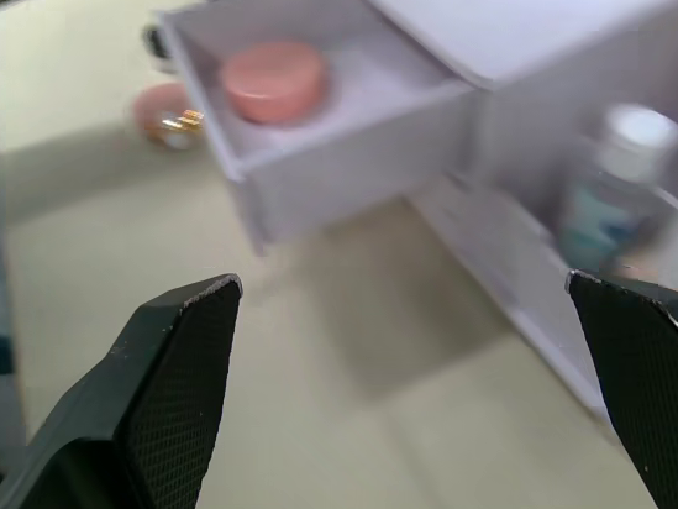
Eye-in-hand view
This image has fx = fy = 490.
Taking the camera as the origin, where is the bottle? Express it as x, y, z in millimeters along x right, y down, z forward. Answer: (101, -19, 193)
